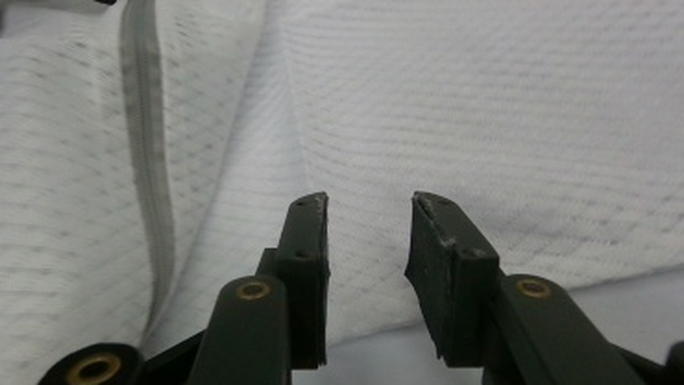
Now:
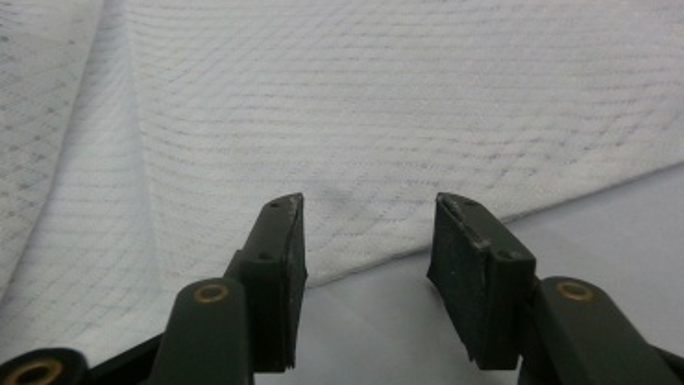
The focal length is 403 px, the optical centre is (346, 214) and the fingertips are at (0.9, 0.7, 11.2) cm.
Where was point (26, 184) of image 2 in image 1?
[198, 187]
